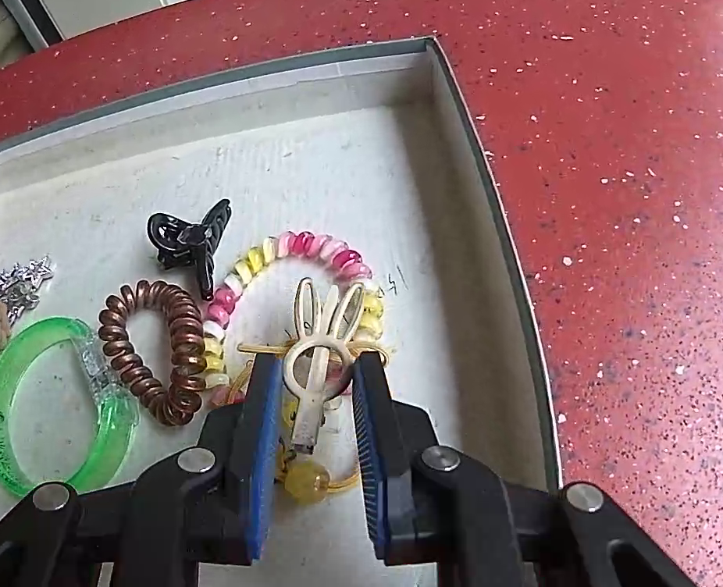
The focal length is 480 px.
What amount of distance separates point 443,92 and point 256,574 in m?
0.188

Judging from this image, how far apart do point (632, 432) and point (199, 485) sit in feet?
0.440

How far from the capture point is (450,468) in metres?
0.078

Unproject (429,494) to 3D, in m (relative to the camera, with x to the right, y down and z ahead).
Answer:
(0.012, 0.034, 0.076)

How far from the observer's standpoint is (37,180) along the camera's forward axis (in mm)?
227

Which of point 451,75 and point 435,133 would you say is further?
point 435,133

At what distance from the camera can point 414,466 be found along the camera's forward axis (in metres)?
0.080

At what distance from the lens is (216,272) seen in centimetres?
18.1

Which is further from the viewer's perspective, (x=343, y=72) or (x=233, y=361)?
(x=343, y=72)

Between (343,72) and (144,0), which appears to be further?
(144,0)

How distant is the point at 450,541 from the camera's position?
66 millimetres

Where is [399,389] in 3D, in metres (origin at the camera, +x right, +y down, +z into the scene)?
(0.012, 0.031, 0.152)

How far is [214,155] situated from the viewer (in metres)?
0.213

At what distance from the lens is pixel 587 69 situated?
0.214m

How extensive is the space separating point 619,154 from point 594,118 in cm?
2.3

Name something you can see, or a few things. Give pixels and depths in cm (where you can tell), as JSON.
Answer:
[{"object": "cream rabbit clip", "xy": [319, 348], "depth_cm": 13.2}, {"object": "pink-yellow coil tie", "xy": [296, 262]}]

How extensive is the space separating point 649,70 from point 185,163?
0.829ft

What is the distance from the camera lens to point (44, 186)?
0.225 m
